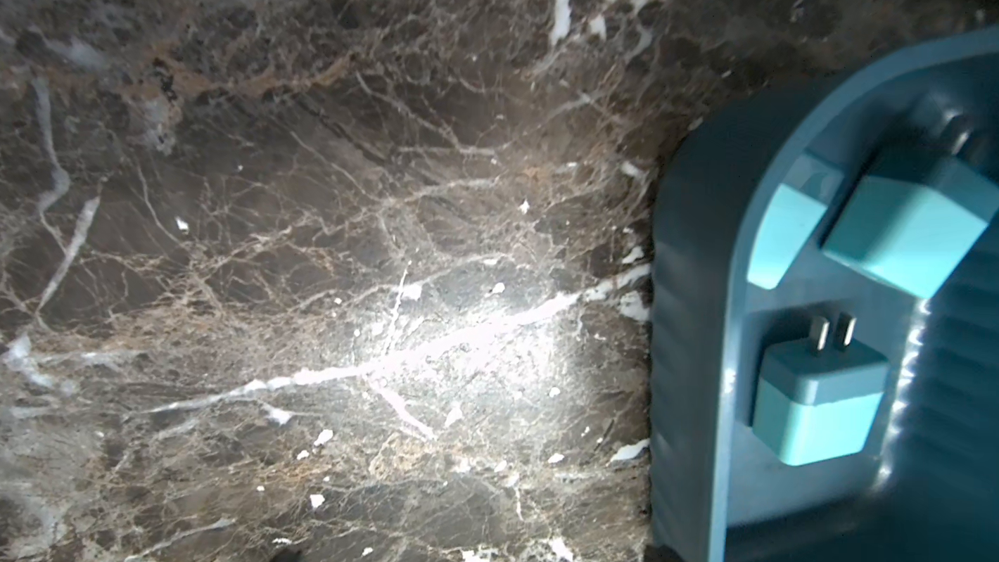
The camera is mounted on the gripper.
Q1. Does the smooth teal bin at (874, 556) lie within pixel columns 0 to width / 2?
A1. no

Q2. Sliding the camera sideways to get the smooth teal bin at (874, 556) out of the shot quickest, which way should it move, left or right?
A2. left

